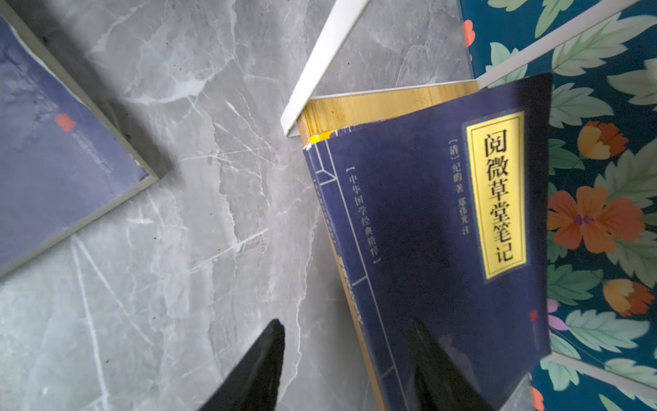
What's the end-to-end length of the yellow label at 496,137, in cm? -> Around 8.9 centimeters
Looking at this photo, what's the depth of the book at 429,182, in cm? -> Around 12.5 centimeters
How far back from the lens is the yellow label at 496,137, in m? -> Around 0.131 meters
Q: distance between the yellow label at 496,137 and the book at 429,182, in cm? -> Around 4.6 centimeters
